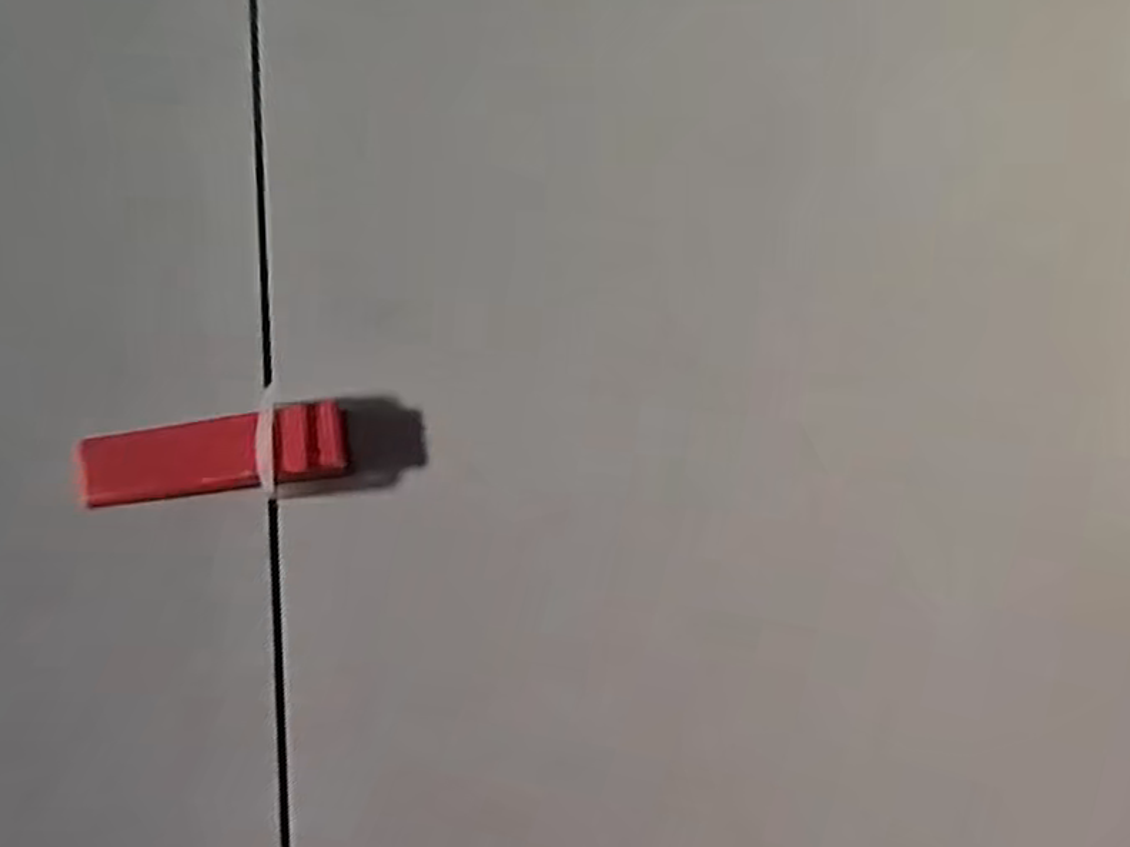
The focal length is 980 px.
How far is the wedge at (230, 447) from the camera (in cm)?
27.7
